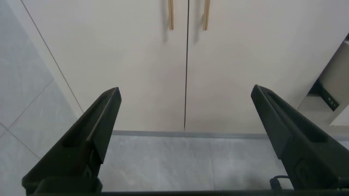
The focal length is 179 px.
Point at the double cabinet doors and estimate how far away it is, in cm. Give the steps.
Position in the image: (229, 71)
Edge pixels: (59, 66), (324, 66)
Apparent size = 324 - 59 = 265 px
Real size ~ 76.5 cm
Depth = focal length * real size / apparent size = 179 * 76.5 / 265 = 51.7 cm
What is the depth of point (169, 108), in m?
0.637
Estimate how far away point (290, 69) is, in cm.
49.5
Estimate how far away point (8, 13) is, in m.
0.422
